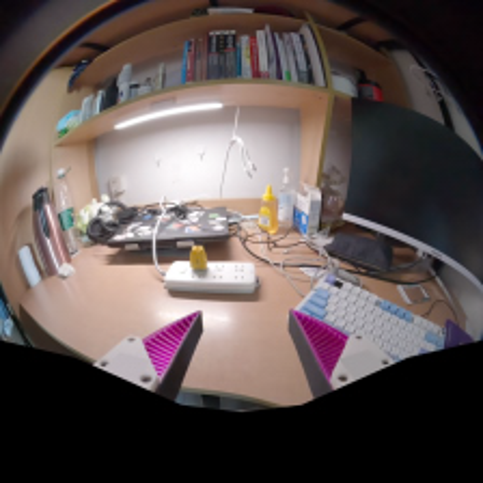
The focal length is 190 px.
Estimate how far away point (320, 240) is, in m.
0.539
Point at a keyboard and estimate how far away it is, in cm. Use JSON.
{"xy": [367, 315], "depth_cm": 23.1}
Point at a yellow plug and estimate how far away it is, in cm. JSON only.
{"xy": [199, 257], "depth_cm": 35.8}
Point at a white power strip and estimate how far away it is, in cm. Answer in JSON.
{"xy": [212, 277], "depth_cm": 35.2}
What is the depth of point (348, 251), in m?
0.427
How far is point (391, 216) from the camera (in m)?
0.347
